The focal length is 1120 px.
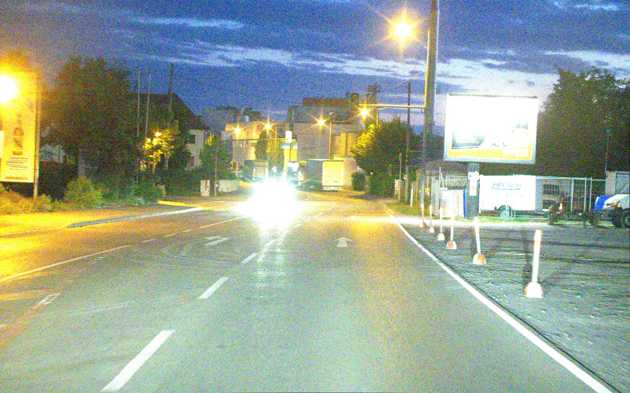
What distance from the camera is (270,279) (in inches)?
651

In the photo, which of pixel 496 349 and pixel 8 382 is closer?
pixel 8 382

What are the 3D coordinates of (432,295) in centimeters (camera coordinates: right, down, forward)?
(159, 135, 1486)

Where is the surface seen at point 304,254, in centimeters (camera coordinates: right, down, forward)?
(-17, 124, 2266)

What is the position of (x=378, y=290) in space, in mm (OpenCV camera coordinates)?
(885, 1316, 15083)

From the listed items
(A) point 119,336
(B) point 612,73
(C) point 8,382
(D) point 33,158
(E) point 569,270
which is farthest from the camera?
(B) point 612,73

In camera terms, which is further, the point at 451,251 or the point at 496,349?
the point at 451,251

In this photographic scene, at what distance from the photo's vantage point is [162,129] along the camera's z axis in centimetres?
6255

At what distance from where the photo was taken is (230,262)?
19985 millimetres

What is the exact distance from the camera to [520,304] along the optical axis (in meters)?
14.0

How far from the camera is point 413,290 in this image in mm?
15261

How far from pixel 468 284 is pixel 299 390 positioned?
28.5 feet

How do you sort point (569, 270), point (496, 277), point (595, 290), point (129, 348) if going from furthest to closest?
point (569, 270), point (496, 277), point (595, 290), point (129, 348)

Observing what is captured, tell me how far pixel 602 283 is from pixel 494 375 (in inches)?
362

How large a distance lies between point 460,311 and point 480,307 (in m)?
0.40

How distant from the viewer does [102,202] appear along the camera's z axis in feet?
153

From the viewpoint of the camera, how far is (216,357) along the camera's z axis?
9.49m

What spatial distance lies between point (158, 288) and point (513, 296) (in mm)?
4716

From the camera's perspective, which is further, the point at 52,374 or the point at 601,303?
the point at 601,303

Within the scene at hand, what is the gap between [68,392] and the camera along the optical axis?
783 centimetres

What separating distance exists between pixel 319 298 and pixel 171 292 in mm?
1998

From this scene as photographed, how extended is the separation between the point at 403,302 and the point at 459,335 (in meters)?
2.87

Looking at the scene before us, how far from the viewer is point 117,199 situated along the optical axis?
5029 centimetres
